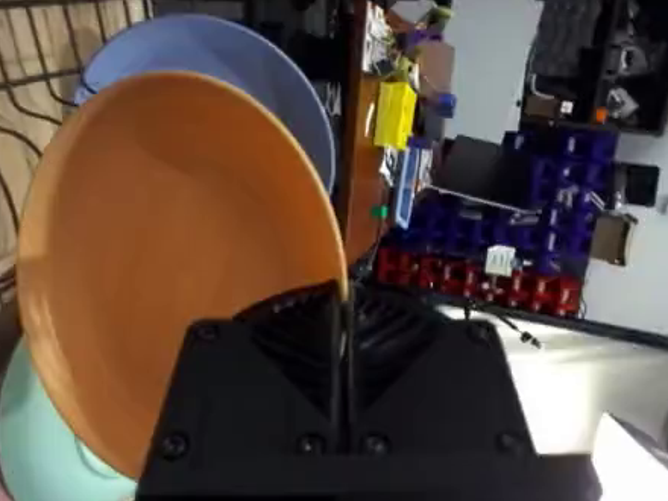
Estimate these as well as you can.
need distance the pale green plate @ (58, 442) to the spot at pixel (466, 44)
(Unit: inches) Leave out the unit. 147.3
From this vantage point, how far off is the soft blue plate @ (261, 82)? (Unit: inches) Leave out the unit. 14.0
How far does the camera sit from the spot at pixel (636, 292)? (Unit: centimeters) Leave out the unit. 383.6
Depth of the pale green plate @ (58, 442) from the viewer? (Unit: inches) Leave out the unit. 12.8
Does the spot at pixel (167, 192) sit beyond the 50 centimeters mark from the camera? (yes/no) no
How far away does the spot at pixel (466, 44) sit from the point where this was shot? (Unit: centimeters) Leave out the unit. 361.4
